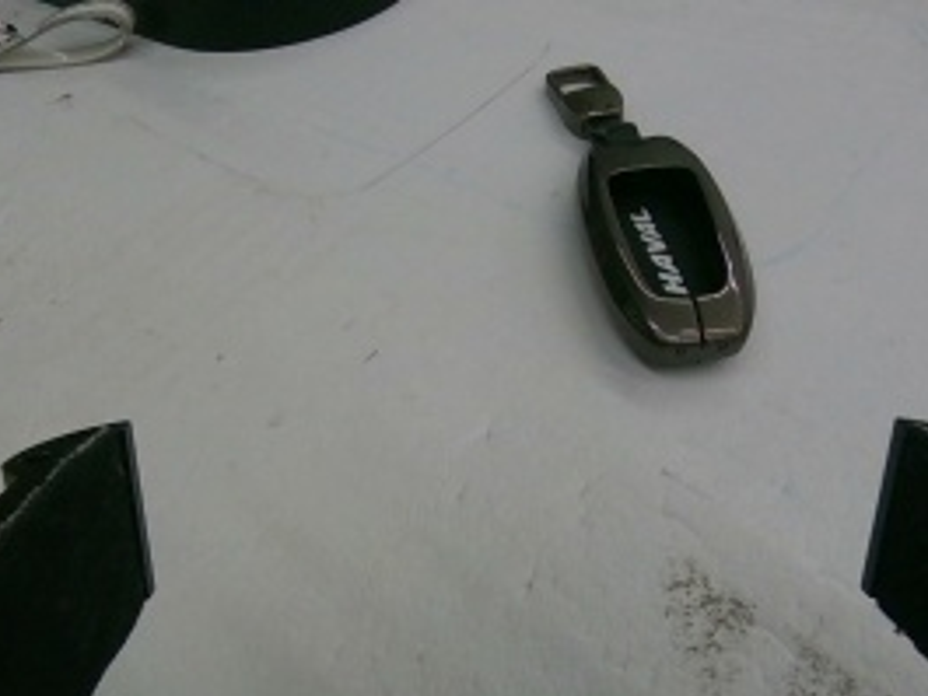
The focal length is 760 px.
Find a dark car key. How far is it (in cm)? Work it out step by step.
Location: (663, 236)
Edge pixels: (590, 230), (717, 188)
Apparent size = sqrt((717 - 590)**2 + (230 - 188)**2) = 134 px
Physical size ~ 3.6 cm
Depth = focal length * physical size / apparent size = 760 * 3.6 / 134 = 20.4 cm
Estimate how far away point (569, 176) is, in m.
0.253
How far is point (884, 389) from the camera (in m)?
0.184
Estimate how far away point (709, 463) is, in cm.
17.7
